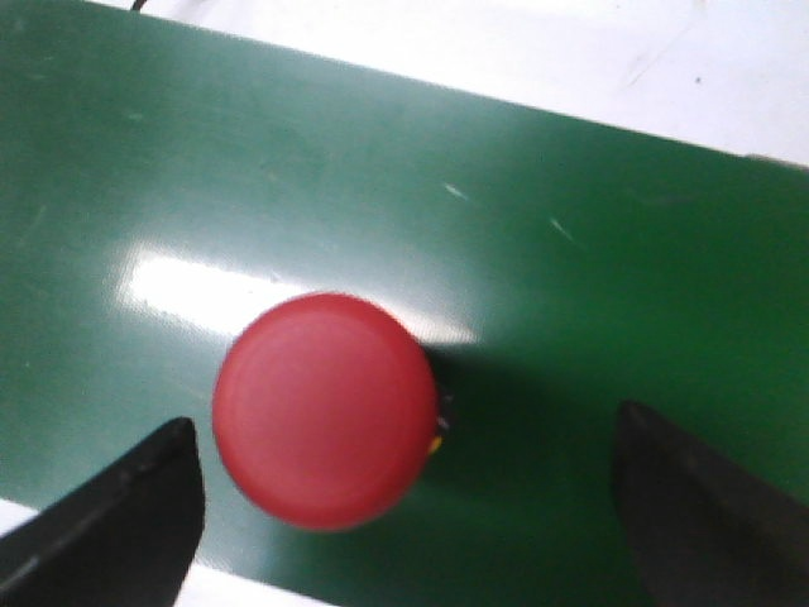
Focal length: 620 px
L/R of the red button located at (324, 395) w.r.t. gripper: left
